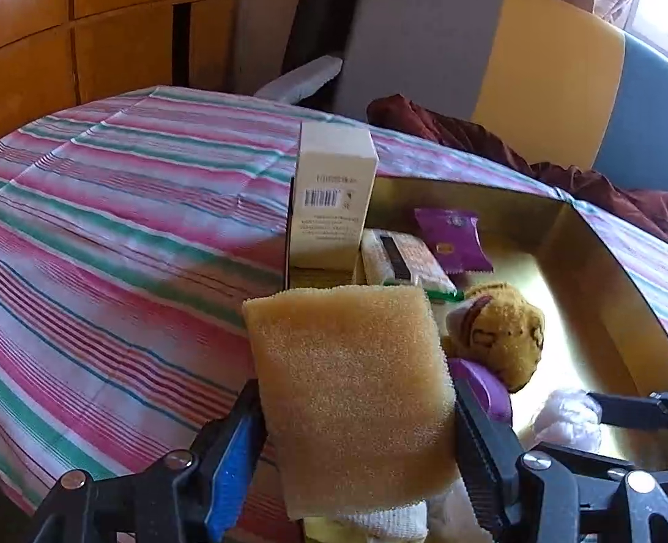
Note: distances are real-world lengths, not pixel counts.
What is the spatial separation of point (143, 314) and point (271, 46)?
1266 millimetres

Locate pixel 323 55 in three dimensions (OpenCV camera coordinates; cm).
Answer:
(-3.6, -60.8, 93.6)

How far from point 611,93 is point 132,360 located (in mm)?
1157

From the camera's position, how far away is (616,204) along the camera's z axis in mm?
455

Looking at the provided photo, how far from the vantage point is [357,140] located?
0.241 metres

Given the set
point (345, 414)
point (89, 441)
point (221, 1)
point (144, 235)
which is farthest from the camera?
point (221, 1)

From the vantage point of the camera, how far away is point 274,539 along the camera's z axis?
0.147 meters

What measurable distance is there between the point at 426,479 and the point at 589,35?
1129mm

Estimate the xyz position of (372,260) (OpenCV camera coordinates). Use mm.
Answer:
(25, -7, 248)

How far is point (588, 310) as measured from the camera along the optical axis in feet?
0.940

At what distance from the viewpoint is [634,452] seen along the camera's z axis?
18.5cm

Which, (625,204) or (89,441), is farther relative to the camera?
(625,204)

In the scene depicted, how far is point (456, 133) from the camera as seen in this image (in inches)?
22.78

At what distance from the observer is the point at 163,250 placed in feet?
0.939

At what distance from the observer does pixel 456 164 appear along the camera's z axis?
0.456m

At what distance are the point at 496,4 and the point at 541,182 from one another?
622mm

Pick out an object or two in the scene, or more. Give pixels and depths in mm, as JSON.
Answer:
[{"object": "striped cloth", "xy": [107, 226], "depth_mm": 301}, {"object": "gold tray", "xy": [578, 251], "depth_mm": 308}, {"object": "tan sponge", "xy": [352, 398], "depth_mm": 99}]

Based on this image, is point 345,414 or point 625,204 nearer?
point 345,414
